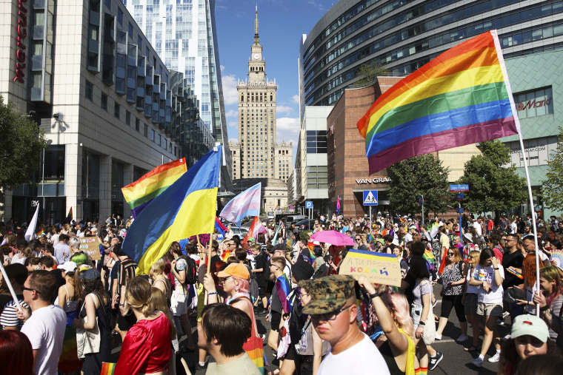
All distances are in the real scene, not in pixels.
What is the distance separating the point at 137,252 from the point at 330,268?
4308 millimetres

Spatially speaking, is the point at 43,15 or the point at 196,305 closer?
the point at 196,305

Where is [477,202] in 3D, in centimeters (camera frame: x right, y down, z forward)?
(1730, 131, 3416)

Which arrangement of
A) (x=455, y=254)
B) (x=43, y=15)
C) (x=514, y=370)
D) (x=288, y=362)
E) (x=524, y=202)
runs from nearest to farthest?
(x=514, y=370)
(x=288, y=362)
(x=455, y=254)
(x=43, y=15)
(x=524, y=202)

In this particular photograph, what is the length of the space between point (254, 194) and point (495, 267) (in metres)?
7.30

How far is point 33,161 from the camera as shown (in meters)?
22.9

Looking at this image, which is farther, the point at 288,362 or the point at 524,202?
the point at 524,202

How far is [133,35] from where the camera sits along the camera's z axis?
42.8m

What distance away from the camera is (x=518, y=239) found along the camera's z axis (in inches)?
328

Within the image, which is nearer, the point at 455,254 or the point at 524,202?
the point at 455,254

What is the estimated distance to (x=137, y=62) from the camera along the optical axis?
4191 centimetres

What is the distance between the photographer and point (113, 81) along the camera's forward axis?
3572cm

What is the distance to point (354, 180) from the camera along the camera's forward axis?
1773 inches

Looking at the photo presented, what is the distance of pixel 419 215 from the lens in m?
33.3

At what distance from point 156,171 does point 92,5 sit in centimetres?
3175

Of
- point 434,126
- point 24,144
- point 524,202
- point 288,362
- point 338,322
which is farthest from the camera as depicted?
point 524,202

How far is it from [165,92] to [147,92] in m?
5.60

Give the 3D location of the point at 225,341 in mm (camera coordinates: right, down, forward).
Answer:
(-426, 1173, 2943)

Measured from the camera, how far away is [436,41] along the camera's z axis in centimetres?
5431

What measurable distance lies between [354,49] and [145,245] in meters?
67.4

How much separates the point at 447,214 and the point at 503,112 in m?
41.8

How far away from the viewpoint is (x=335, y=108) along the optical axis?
167 ft

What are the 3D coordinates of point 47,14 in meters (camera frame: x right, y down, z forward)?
(-17.74, -13.16, 29.36)
